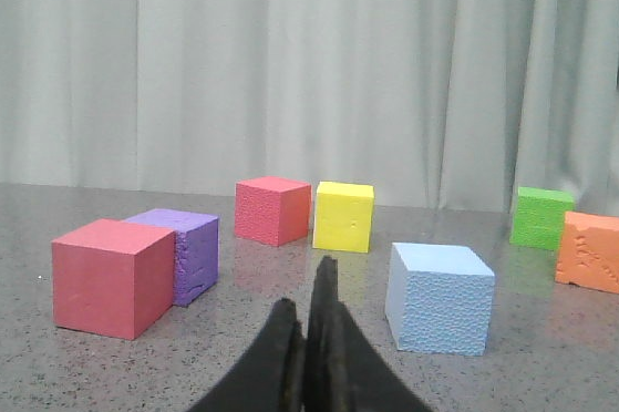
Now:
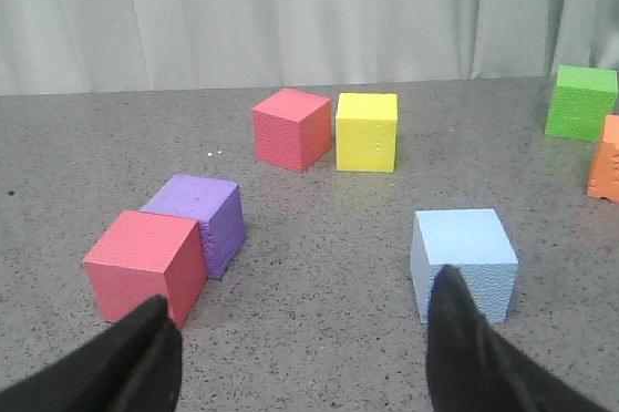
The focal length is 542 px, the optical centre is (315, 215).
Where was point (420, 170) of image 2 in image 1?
hidden
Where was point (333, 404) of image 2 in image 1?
hidden
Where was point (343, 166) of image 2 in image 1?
[319, 244]
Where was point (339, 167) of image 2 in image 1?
[315, 245]
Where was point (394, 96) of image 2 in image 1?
[371, 187]
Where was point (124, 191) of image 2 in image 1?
hidden
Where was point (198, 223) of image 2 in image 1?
[175, 232]
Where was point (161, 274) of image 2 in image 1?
[131, 256]
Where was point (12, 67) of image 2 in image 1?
[7, 155]
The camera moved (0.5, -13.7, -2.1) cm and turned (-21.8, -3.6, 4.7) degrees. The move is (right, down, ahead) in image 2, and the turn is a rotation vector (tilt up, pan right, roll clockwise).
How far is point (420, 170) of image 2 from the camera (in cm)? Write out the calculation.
Same point in image 1: hidden, so can't triangulate
Depth by eye ~ 56.9 cm
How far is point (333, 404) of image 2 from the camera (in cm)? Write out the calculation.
Same point in image 1: hidden, so can't triangulate
Depth by eye ~ 34.7 cm
